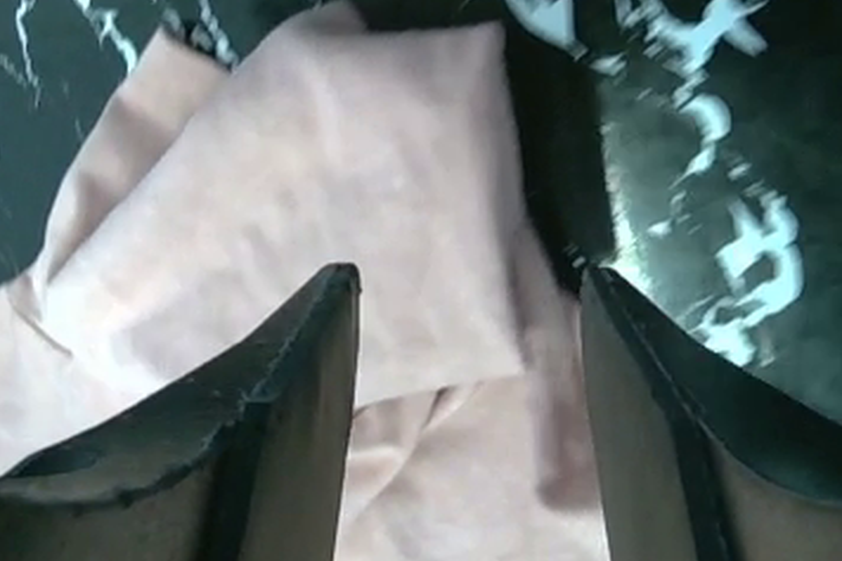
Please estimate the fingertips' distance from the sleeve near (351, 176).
approximately 5.6 centimeters
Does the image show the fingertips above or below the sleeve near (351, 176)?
below
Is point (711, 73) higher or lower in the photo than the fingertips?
higher
